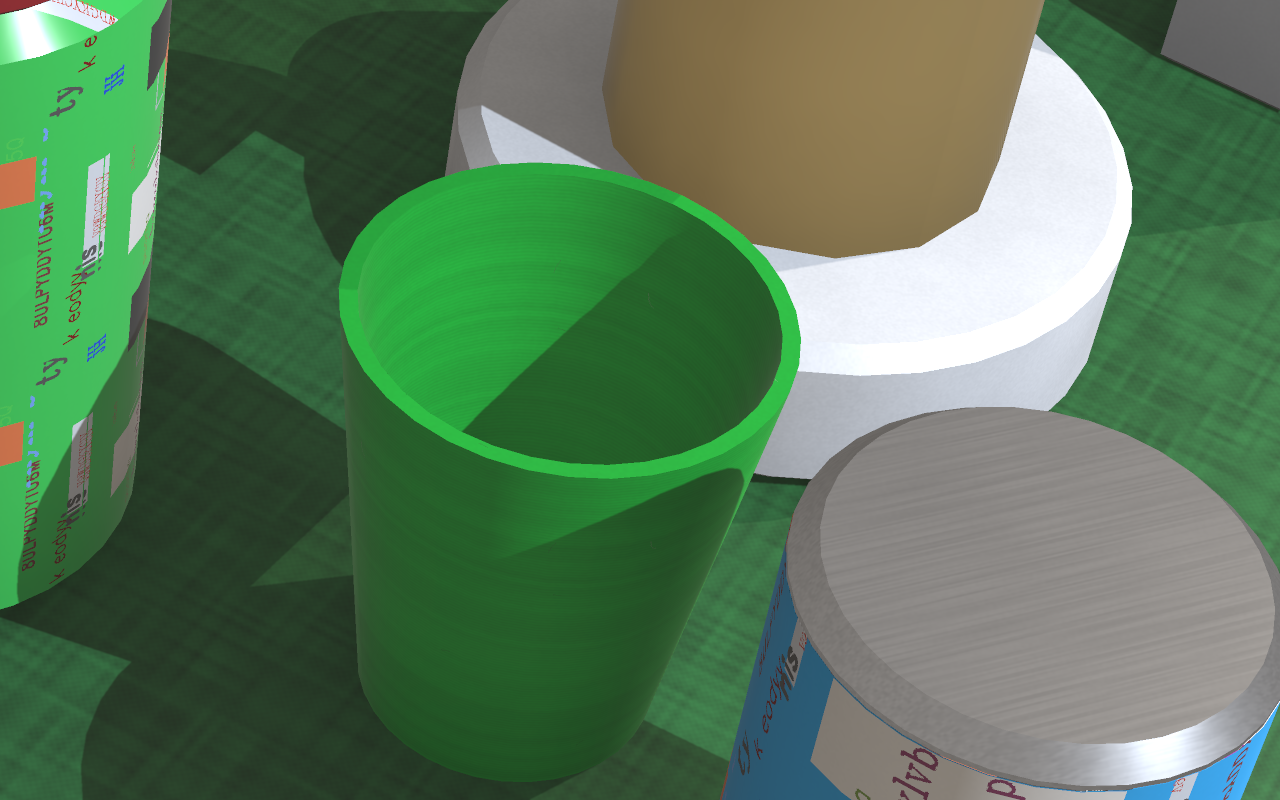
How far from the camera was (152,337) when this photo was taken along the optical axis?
679mm

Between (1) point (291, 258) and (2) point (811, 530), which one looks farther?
(1) point (291, 258)

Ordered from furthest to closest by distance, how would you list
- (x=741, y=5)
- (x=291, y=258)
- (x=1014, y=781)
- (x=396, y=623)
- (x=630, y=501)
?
(x=291, y=258)
(x=741, y=5)
(x=396, y=623)
(x=630, y=501)
(x=1014, y=781)

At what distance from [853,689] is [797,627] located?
1.5 cm

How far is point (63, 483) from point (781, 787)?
15.2 centimetres

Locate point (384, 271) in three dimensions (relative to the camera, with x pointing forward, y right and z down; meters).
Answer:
(0.587, -0.042, -0.021)

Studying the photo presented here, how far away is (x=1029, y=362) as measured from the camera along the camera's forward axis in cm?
67.4

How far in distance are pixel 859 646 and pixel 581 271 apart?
133 mm

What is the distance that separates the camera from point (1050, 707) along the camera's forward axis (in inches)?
19.37

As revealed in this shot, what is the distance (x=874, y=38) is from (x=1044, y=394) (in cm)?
8.9

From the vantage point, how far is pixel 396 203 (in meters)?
0.587

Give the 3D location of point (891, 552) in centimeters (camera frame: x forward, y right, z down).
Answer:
(50.9, 3.6, 2.2)

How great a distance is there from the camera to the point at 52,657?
0.617m

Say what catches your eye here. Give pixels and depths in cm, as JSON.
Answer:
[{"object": "cup", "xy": [560, 362], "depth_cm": 62.1}]

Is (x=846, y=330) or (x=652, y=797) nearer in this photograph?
(x=652, y=797)

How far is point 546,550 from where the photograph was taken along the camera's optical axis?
0.562m

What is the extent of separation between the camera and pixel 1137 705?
19.48 inches

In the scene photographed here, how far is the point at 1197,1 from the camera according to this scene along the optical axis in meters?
0.778
